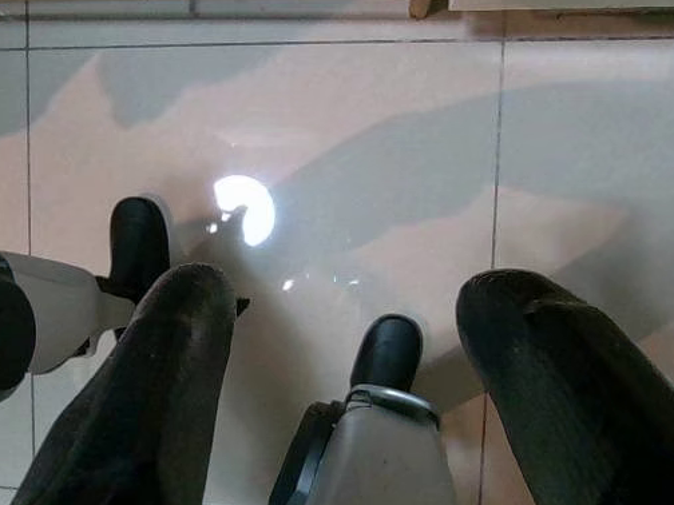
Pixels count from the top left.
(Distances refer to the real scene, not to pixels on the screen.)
The straight-line distance between point (515, 147) and point (669, 245) is 7.9 in.
The estimated depth of point (515, 147) from the camera is 24.6 in.
Point (542, 207) has a depth from the camera of 24.7 in.
Along the camera's viewing axis, point (669, 245) is 24.4 in out.
